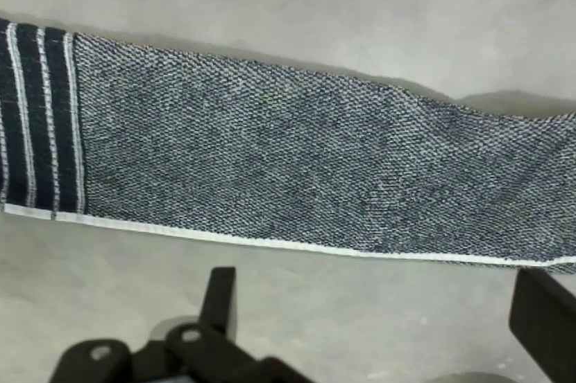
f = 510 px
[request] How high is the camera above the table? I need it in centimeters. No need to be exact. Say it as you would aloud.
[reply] Thirty-eight centimetres
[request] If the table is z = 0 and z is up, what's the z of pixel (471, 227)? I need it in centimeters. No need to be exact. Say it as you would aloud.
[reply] Two centimetres
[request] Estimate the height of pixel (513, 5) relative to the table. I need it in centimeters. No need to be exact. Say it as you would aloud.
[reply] Zero centimetres
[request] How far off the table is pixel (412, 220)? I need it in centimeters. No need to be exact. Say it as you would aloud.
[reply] Two centimetres
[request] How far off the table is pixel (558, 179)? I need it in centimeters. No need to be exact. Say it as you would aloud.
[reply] Two centimetres
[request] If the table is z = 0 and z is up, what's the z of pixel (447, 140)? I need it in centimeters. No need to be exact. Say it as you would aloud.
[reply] Two centimetres
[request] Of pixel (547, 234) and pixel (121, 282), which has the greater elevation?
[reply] Pixel (547, 234)
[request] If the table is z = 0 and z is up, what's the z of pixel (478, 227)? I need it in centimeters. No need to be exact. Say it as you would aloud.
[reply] Two centimetres
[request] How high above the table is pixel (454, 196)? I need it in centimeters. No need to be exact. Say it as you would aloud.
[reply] Two centimetres
